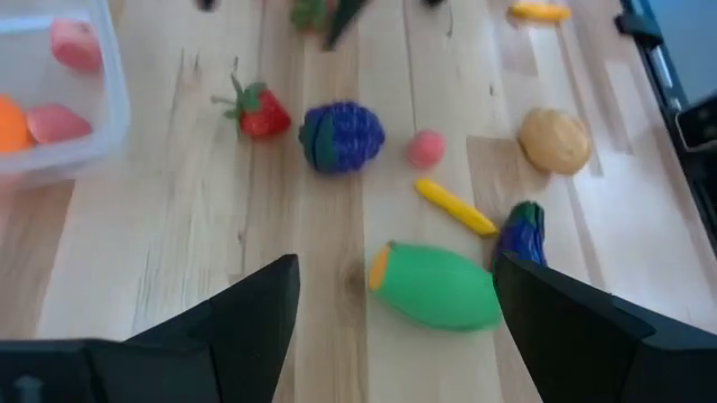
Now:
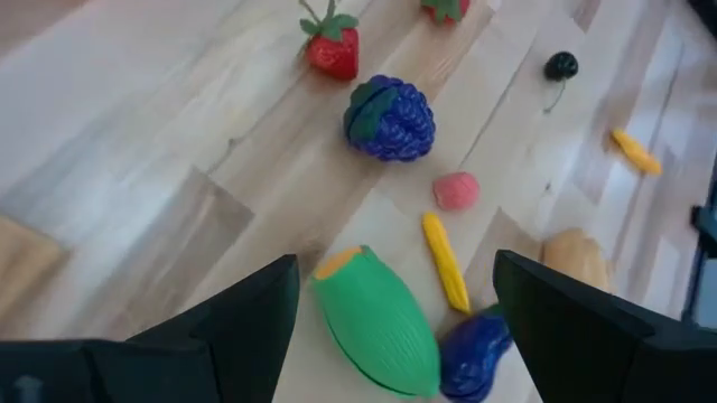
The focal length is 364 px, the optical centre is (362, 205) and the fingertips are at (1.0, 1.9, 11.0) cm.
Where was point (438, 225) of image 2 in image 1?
[431, 184]
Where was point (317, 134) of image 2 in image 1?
[296, 184]
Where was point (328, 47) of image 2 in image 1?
[258, 118]
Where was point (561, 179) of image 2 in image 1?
[496, 73]
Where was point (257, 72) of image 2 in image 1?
[219, 177]
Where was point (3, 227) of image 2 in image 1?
out of view
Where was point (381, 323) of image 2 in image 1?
[440, 287]
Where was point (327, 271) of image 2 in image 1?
[376, 279]
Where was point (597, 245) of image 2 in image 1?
[558, 110]
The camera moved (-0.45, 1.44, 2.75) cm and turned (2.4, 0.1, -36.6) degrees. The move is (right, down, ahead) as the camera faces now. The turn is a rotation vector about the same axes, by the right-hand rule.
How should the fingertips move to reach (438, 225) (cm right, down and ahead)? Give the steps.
Match in image 1: (431, 184)
Lens distortion: small
With the camera's turn undone = (431, 184) rotated by (-2.4, -0.1, 36.6) degrees = (425, 243)
Parallax in y = 243 - 225 = 18 px
Pixels from centre = 243 - 205 = 38 px
Depth = (focal length * move down - pixels from centre * move ahead) / parallax = (364 * 1.44 - 38 * 2.75) / 18 = (524.16 - 104.5) / 18 = 419.66 / 18 = 23.3 cm
Right of the camera = (x - centre x) * depth / focal length = (438 - 362) * 23.3 / 364 = 4.9 cm
Down from the camera = (y - centre y) * depth / focal length = (225 - 205) * 23.3 / 364 = 1.3 cm
From the fingertips = (right, down, depth) - fingertips = (4.9, 1.3, 23.3) - (1.0, 1.9, 11.0) = (3.9, -0.6, 12.3) cm
Between the fingers? no
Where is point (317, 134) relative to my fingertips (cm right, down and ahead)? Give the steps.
Match in image 1: (296, 184)
Lens distortion: small
With the camera's turn undone = (296, 184) rotated by (-2.4, -0.1, 36.6) degrees = (316, 163)
Parallax in y = 163 - 134 = 29 px
Pixels from centre = 163 - 205 = -42 px
Depth = (focal length * move down - pixels from centre * move ahead) / parallax = (364 * 1.44 - (-42) * 2.75) / 29 = (524.16 - (-115.5)) / 29 = 639.66 / 29 = 22.1 cm
Right of the camera = (x - centre x) * depth / focal length = (317 - 362) * 22.1 / 364 = -2.7 cm
Down from the camera = (y - centre y) * depth / focal length = (134 - 205) * 22.1 / 364 = -4.3 cm
From the fingertips = (right, down, depth) - fingertips = (-2.7, -4.3, 22.1) - (1.0, 1.9, 11.0) = (-3.7, -6.2, 11.1) cm
Between the fingers? no
